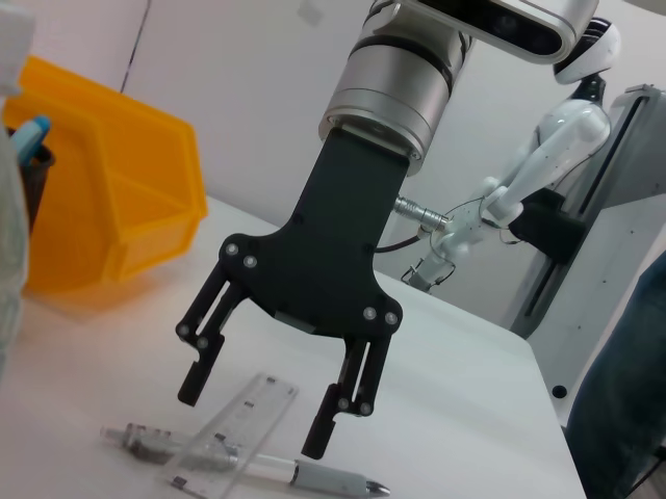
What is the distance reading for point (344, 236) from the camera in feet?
0.90

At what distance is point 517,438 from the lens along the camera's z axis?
0.48m

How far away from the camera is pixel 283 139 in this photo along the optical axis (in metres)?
0.82

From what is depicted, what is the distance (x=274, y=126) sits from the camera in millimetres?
814

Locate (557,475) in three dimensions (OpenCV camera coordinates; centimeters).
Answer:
(16.3, 15.8, 45.2)

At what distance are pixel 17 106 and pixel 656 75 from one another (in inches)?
91.65

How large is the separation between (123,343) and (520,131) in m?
2.17

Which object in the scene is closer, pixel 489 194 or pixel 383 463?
pixel 383 463

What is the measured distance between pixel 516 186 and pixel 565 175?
215mm

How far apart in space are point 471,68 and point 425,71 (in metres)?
2.18

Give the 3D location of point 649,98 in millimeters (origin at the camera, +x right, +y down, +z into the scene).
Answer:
(919, -438, 1818)

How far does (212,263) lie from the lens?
1.908 ft

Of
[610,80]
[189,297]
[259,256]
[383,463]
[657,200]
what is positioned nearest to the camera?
[259,256]

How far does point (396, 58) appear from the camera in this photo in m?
0.28

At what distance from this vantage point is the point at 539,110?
229.4 centimetres

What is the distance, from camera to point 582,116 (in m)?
1.76

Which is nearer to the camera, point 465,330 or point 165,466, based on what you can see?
point 165,466

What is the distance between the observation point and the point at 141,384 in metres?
0.35

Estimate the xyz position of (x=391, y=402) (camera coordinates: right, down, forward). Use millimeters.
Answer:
(47, 108, 454)

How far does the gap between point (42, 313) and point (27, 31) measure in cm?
27.7

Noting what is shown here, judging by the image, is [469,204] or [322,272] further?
[469,204]

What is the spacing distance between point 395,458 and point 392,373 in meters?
0.13

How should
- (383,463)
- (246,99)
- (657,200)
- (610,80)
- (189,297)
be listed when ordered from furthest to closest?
(610,80)
(657,200)
(246,99)
(189,297)
(383,463)
